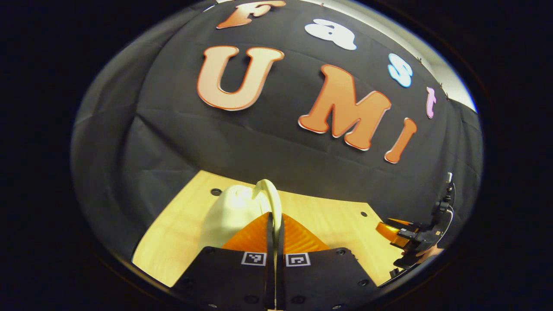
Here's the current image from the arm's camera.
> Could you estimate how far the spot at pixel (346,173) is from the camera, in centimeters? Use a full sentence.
In this image, the depth of the spot at pixel (346,173) is roughly 63.6 centimeters.
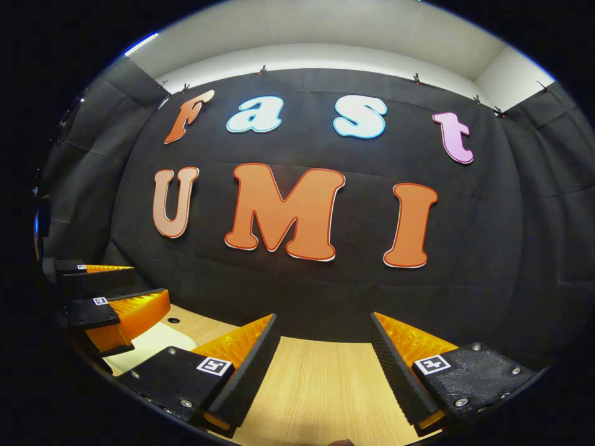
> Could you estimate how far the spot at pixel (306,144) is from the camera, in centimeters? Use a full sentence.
In this image, the depth of the spot at pixel (306,144) is roughly 63.6 centimeters.
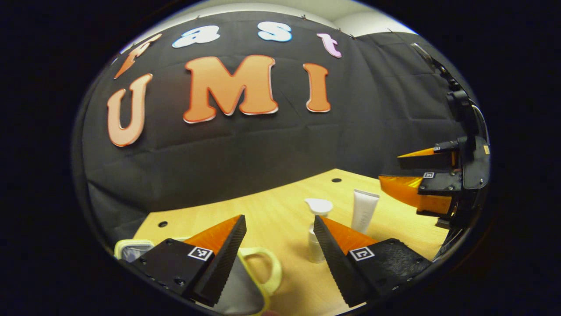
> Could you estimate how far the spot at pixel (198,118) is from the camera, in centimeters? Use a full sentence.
In this image, the depth of the spot at pixel (198,118) is roughly 45.3 centimeters.
